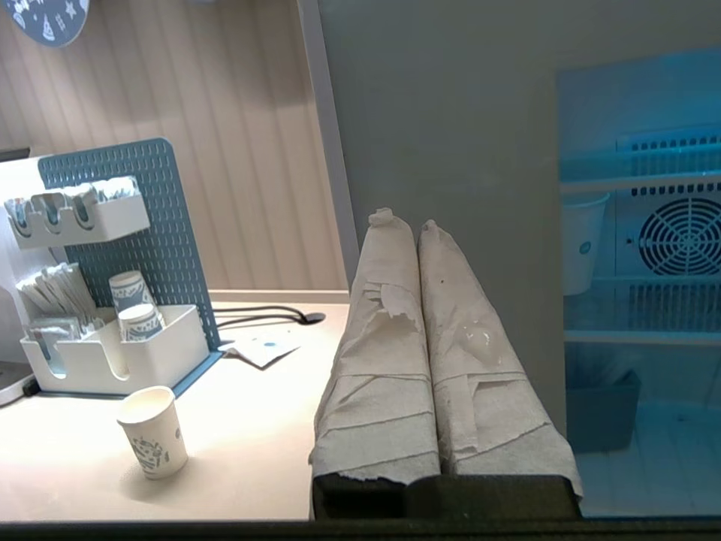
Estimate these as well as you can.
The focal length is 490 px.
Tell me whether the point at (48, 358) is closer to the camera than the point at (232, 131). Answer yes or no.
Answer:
yes
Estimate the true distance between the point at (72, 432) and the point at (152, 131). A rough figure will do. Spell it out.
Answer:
sixty-eight centimetres
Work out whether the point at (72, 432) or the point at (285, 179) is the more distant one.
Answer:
the point at (285, 179)
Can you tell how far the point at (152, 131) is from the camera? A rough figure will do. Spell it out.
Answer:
one hundred thirteen centimetres
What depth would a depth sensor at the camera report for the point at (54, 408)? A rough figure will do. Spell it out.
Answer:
eighty-three centimetres
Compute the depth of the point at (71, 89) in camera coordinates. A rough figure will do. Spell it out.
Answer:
one hundred twenty centimetres
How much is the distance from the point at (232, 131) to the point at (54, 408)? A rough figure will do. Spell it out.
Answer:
sixty-two centimetres
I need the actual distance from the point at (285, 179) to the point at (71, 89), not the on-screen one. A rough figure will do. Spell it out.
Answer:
sixty-three centimetres
